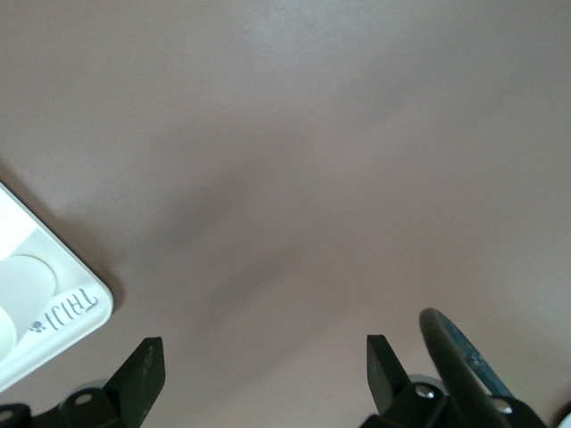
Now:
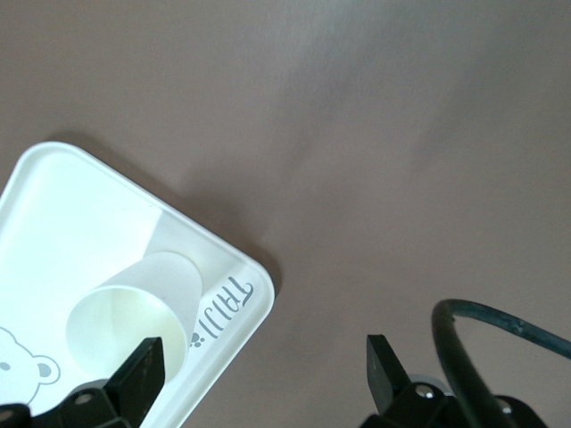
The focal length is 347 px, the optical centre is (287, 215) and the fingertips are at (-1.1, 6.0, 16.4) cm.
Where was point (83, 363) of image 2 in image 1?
out of view
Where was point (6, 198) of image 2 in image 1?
out of view
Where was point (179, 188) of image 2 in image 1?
[57, 214]
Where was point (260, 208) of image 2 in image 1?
[120, 247]
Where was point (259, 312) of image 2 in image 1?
[96, 320]
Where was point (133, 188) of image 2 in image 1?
[15, 204]
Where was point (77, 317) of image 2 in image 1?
out of view
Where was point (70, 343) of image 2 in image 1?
out of view
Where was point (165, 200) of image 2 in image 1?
[42, 220]
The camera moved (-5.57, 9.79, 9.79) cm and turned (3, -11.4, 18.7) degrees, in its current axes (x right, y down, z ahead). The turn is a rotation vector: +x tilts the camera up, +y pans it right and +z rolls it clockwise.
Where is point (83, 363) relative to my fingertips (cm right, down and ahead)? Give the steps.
Same point in image 1: out of view, so can't triangulate
Depth by eye ≈ 21.3 cm
Right of the camera ≈ -12.7 cm
Down from the camera ≈ 9.2 cm
Offset = (right, down, depth) − fingertips = (-12.7, 9.2, 21.3) − (-1.1, 6.0, 16.4) = (-11.6, 3.2, 4.9) cm
Is that point where the fingertips would close? no
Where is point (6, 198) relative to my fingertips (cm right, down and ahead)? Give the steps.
Same point in image 1: out of view, so can't triangulate
Depth by eye ≈ 25.7 cm
Right of the camera ≈ -21.1 cm
Down from the camera ≈ -1.3 cm
Offset = (right, down, depth) − fingertips = (-21.1, -1.3, 25.7) − (-1.1, 6.0, 16.4) = (-20.0, -7.3, 9.3) cm
Is that point where the fingertips would close? no
